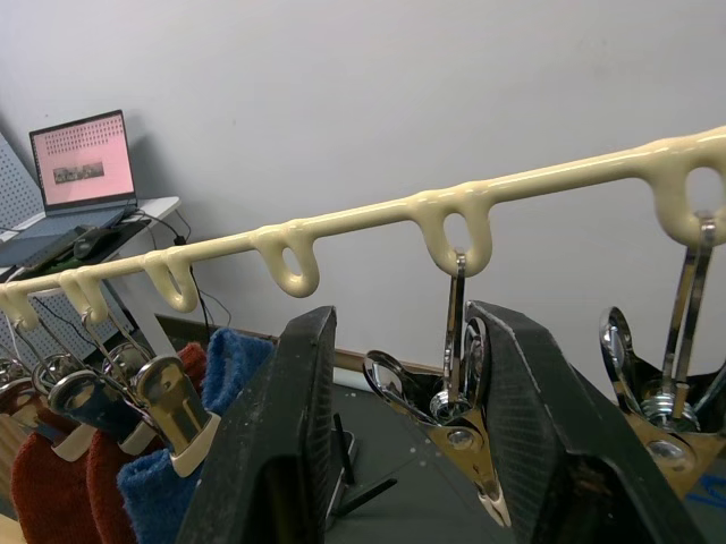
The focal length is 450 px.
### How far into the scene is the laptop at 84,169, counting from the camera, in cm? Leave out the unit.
108.1

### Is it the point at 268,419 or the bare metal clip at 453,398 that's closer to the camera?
point at 268,419

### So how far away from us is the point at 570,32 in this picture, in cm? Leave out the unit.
62.5

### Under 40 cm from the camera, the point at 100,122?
no

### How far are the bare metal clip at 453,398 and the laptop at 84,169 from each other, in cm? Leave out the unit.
124.5

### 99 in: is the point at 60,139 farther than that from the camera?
no

